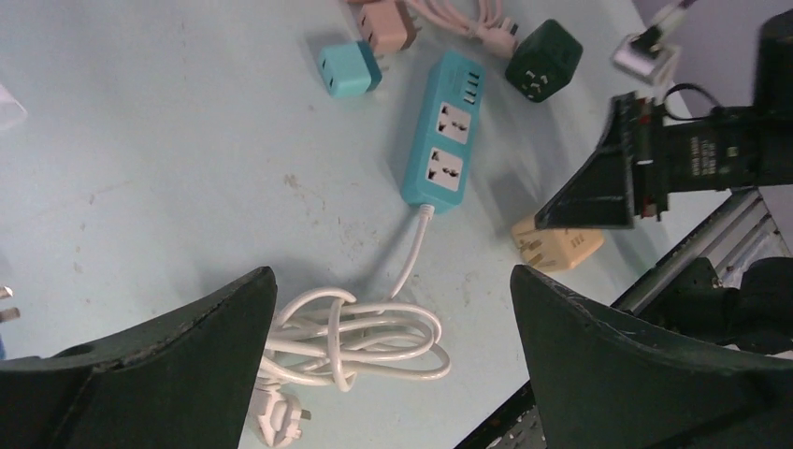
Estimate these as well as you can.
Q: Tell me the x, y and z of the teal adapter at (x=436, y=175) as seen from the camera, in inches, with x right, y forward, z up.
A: (1.3, 14.1, 1.8)
